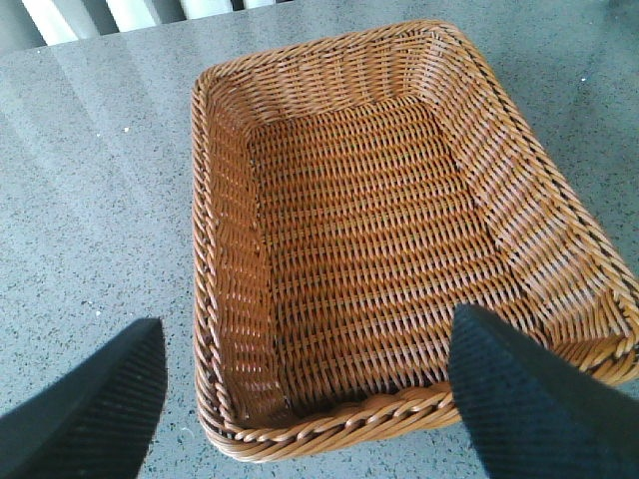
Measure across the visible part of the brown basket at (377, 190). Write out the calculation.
Actual span ≈ 23.6 cm
Edge pixels: (195, 272), (573, 191)
Apparent span = sqrt((573 - 195)^2 + (272 - 191)^2) = 387 px
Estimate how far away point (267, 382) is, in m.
0.292
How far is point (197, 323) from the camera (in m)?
0.276
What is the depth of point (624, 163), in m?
0.398
